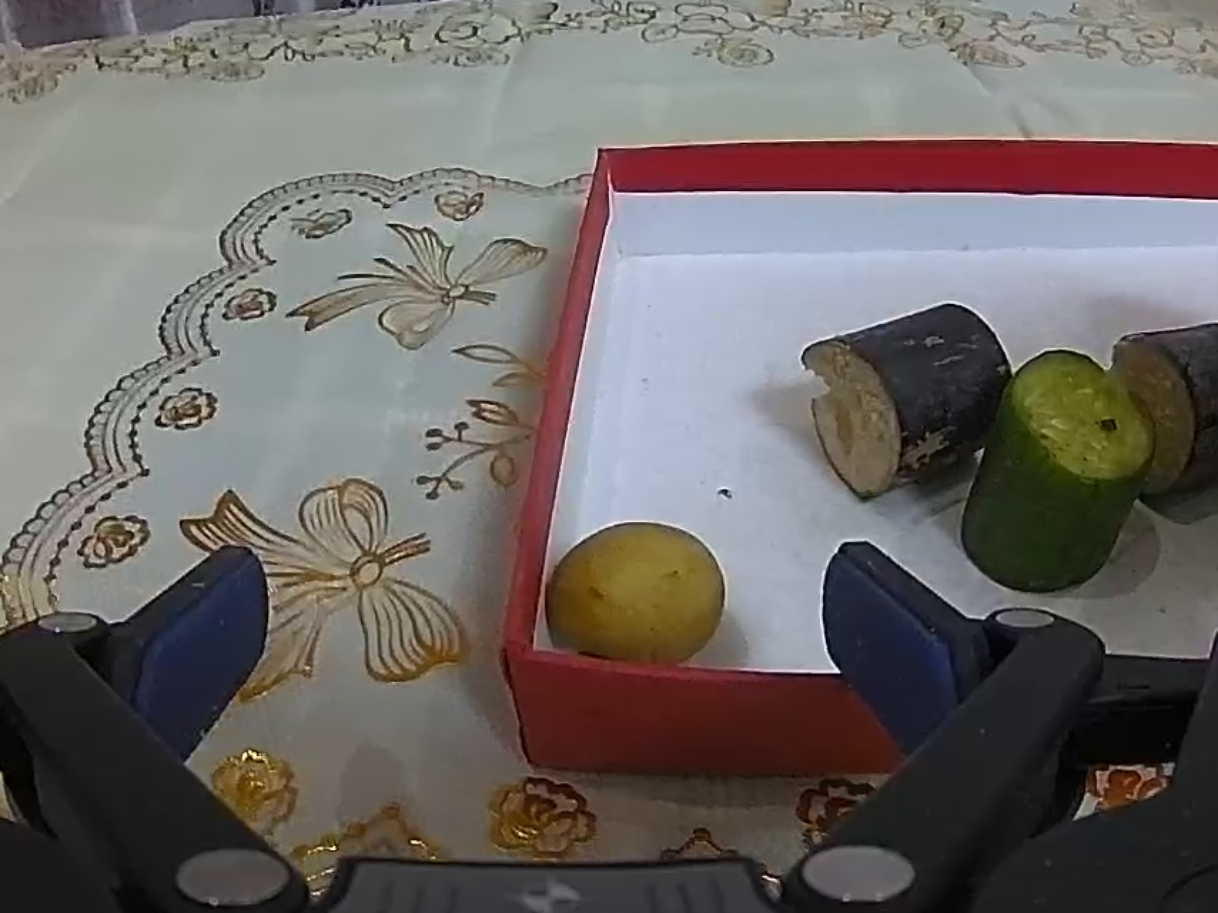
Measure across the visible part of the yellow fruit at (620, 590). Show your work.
True size ~ 3.2 cm
Edges: (548, 580), (724, 605)
Size in the image = sqrt((724 - 548)**2 + (605 - 580)**2) = 178 px
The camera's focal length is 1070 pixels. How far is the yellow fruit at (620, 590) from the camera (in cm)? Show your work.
Depth = focal length * true size / size in the image = 1070 * 3.2 / 178 = 19.2 cm
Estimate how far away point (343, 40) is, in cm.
53.9
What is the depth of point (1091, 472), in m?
0.182
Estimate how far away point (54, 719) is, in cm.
7.6
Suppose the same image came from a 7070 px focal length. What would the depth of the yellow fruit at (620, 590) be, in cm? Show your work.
Depth = focal length * true size / size in the image = 7070 * 3.2 / 178 = 127.1 cm
